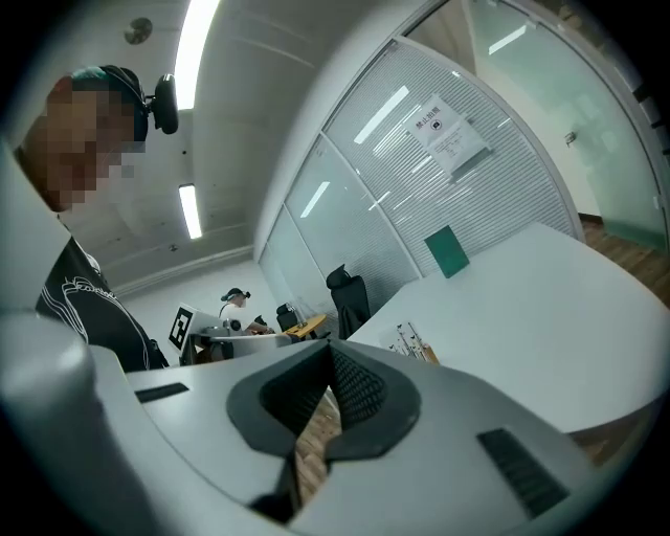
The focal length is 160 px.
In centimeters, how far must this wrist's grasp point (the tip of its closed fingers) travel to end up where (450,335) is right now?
46.5

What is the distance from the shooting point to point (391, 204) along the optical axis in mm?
1164

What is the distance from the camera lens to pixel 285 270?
290.5 cm

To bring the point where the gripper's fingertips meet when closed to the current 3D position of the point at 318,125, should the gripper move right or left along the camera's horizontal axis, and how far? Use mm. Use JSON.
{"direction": "left", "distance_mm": 154}

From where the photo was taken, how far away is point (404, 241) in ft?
3.862

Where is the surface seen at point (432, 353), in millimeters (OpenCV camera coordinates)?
(219, 195, 291)

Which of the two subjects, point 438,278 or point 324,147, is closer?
point 438,278

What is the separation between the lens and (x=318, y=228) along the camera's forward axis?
6.174 ft

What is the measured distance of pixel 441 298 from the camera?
627mm

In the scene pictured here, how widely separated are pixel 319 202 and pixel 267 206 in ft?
4.714

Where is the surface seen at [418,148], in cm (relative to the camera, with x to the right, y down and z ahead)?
(58.1, -80.8, 86.9)

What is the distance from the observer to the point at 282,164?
201.2cm

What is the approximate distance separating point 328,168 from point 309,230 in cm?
81.8

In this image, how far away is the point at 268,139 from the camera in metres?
2.084

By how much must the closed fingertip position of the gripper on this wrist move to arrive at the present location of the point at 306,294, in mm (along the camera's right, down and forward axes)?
(-452, 436, 2462)

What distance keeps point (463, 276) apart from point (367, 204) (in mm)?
943

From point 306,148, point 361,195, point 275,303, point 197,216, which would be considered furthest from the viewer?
point 275,303

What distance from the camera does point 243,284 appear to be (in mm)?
3725

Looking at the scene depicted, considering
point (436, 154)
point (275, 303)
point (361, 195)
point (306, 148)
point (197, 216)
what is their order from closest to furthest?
point (436, 154) → point (361, 195) → point (306, 148) → point (197, 216) → point (275, 303)

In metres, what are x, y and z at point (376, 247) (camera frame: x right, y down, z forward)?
(0.382, -0.159, 1.393)

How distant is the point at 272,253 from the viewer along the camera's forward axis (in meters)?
3.108

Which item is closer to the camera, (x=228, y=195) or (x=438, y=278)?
(x=438, y=278)

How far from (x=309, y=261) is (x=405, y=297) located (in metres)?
1.524

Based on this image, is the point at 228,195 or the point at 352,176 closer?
the point at 352,176

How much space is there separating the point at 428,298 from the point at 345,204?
114.4 centimetres

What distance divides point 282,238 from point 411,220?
212.3cm

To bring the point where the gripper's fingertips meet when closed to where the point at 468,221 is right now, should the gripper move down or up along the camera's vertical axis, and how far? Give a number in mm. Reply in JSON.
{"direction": "up", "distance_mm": 331}
